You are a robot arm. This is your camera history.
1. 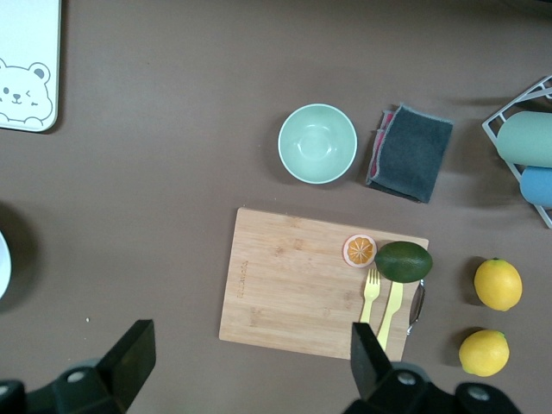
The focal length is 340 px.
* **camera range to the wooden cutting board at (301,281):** 57.5 cm
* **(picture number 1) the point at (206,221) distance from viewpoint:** 57.7 cm
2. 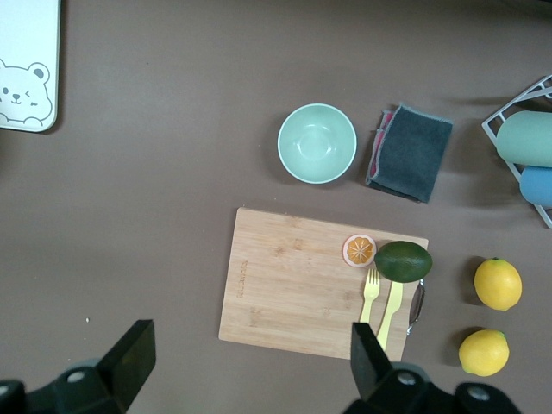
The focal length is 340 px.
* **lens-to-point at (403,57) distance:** 54.3 cm
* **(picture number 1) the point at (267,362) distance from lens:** 60.8 cm
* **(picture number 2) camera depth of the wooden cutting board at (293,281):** 57.5 cm
